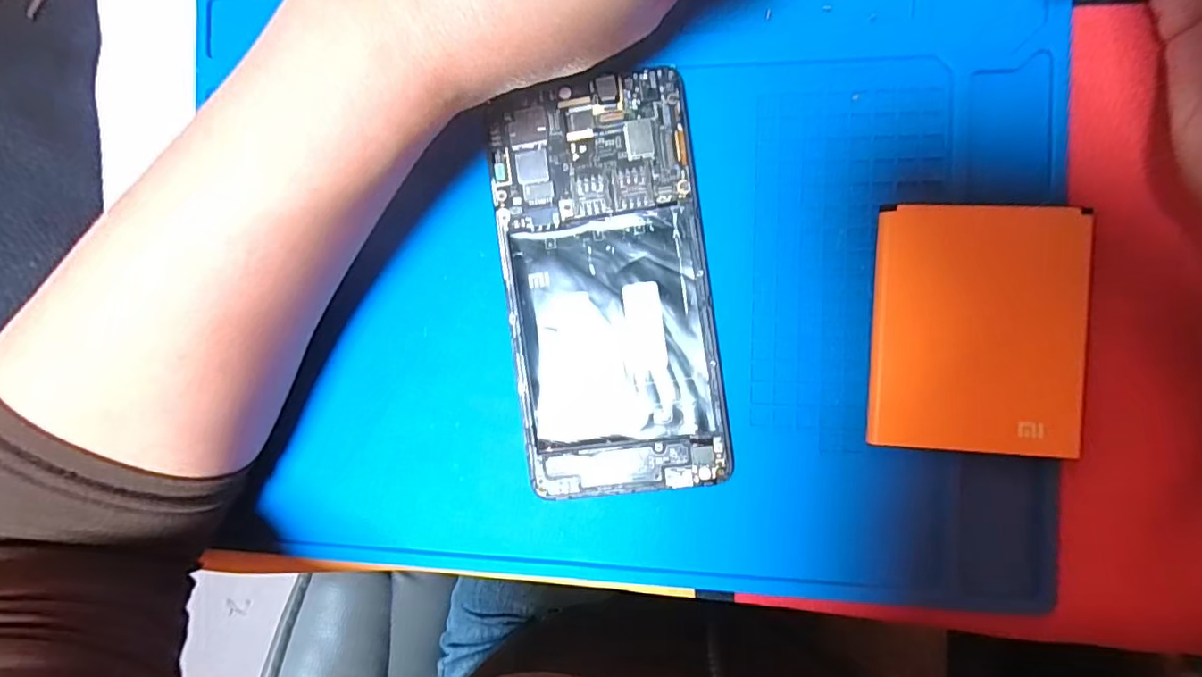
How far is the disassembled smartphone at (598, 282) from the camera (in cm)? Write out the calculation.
Opposite edges: (579, 79), (633, 493)
True size across the view ≈ 15.0 cm
Size in the image = √((633 − 579)² + (493 − 79)²) = 418 px
Focal length ≈ 570 px
Depth = focal length × true size ÷ size in the image = 570 × 15.0 ÷ 418 = 20.5 cm
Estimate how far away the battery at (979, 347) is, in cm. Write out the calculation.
Opposite edges: (983, 205), (983, 454)
True size across the view ≈ 8.3 cm
Size in the image = 454 − 205 = 249 px
Depth = focal length × true size ÷ size in the image = 570 × 8.3 ÷ 249 = 19.0 cm
